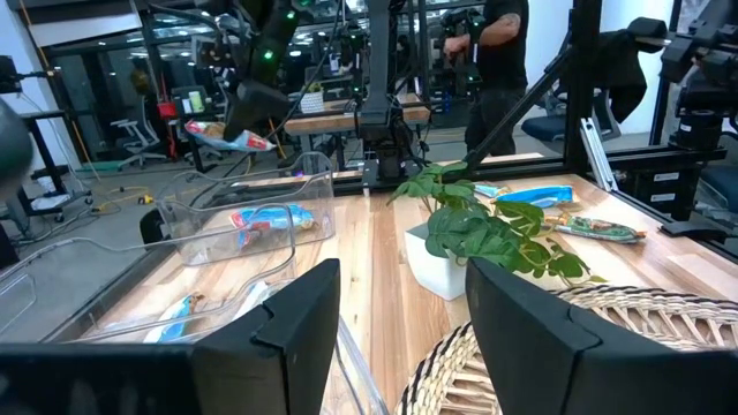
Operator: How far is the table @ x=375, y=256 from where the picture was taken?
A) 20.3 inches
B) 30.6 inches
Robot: A)
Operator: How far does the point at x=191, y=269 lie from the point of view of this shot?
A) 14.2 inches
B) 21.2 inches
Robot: B)
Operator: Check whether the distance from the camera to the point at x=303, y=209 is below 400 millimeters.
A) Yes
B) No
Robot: B)
